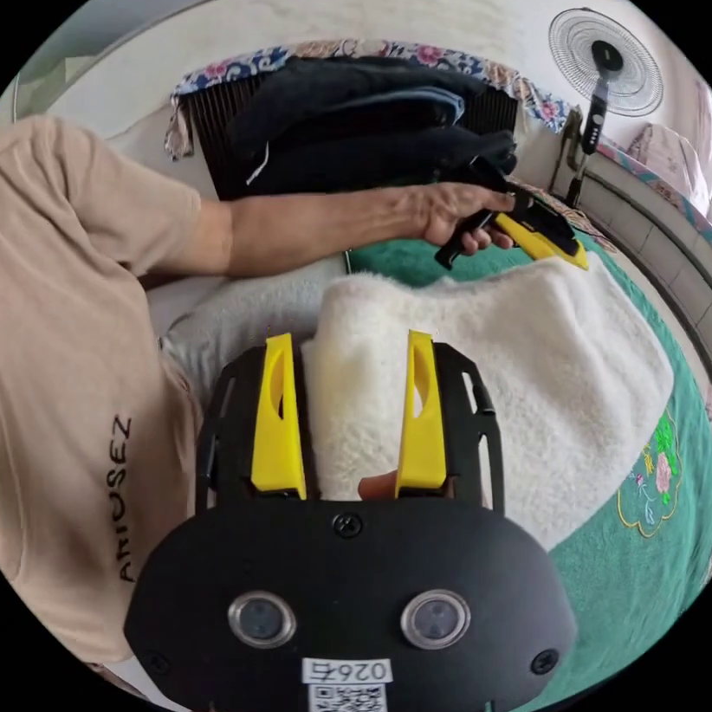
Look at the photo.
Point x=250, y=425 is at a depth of 3.0 inches.
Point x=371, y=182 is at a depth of 20.8 inches.
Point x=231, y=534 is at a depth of 1.7 inches.
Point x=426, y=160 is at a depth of 17.7 inches.
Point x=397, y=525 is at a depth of 1.8 inches.
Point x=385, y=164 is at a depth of 18.3 inches.
